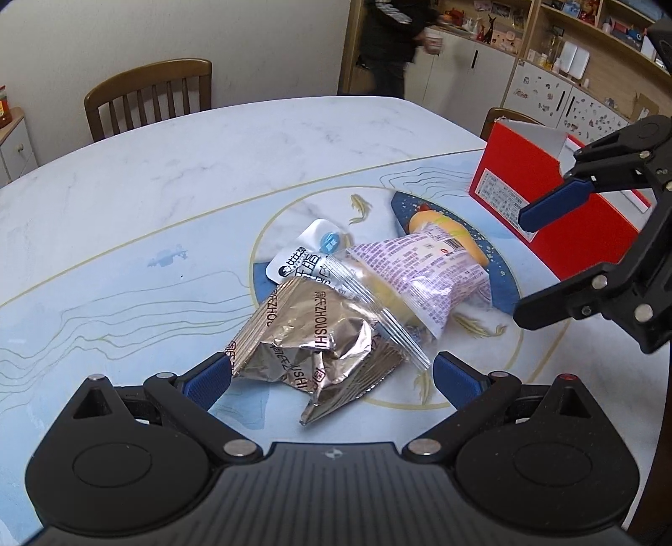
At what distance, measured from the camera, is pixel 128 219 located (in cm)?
26.4

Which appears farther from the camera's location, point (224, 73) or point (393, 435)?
point (224, 73)

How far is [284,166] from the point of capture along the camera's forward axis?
1.163 ft

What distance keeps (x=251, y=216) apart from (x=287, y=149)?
0.15 m

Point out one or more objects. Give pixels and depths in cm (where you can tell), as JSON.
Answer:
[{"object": "soft orange hot-dog toy", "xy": [444, 224]}, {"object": "open red box", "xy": [524, 185], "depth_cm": 29.7}, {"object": "crumpled silver foil packet", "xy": [311, 336], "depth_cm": 16.0}, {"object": "white sausage packet", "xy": [303, 256], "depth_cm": 23.5}, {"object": "person", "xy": [390, 38]}]

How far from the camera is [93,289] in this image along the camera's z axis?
0.21 m

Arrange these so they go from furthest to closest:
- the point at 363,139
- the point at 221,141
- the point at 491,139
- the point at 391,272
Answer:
1. the point at 363,139
2. the point at 221,141
3. the point at 491,139
4. the point at 391,272

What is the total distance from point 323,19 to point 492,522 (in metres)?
1.43

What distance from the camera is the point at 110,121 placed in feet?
2.37

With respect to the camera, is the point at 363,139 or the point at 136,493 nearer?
the point at 136,493

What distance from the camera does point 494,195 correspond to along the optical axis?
34.0 centimetres

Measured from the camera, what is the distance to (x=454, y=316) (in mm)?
238

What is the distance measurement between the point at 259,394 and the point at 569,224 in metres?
0.33

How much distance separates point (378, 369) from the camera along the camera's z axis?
176 millimetres

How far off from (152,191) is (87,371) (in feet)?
0.70

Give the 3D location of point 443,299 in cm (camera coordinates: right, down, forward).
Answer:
(5.7, 0.9, 15.6)

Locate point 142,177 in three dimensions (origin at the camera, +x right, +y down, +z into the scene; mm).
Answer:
(-230, -125, 314)

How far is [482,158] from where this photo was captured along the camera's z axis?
33.4 centimetres
